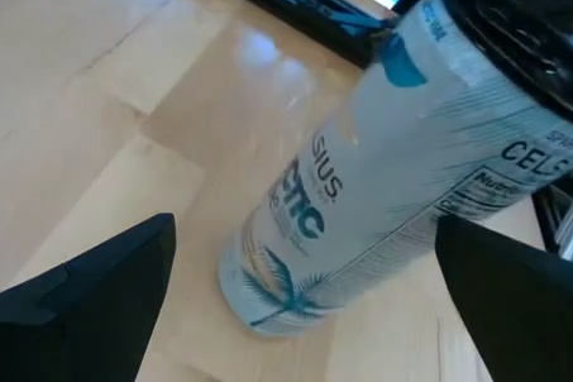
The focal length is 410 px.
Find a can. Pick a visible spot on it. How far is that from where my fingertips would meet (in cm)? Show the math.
Where the fingertips would meet: at (304, 230), depth ≈ 11.0 cm
Can: at (478, 111), depth ≈ 8.9 cm
Ahead = object depth − fingertip depth = 8.9 − 11.0 = -2.1 cm
Right of the fingertips ≈ 3.6 cm
Down from the fingertips ≈ -2.9 cm
Straight-line distance = √(ahead² + right² + down²) = √((-2.1)² + 3.6² + (-2.9)²) = 5.1 cm
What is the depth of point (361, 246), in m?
0.128
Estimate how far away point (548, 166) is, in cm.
9.5
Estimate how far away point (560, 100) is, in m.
0.085
